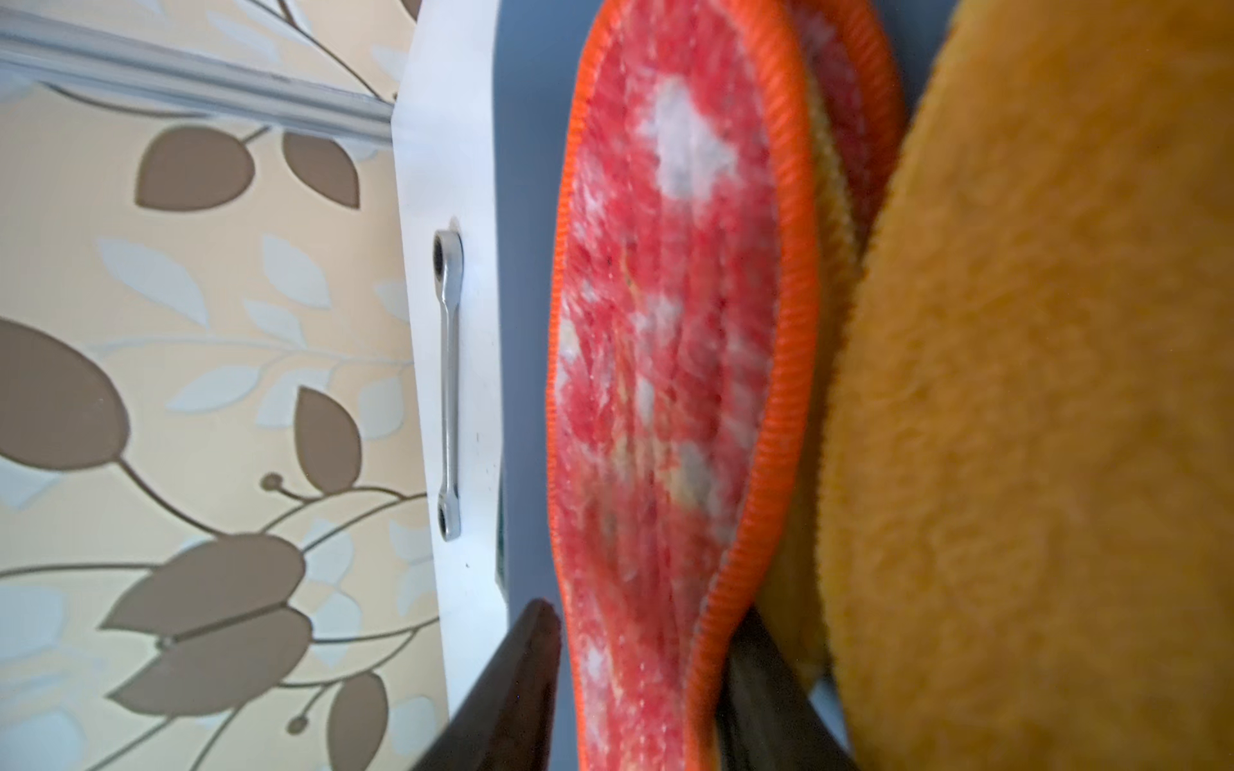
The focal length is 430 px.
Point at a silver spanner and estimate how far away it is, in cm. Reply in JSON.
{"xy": [447, 245], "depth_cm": 26.6}
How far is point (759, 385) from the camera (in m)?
0.069
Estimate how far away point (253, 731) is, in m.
0.417
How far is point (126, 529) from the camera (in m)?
0.370
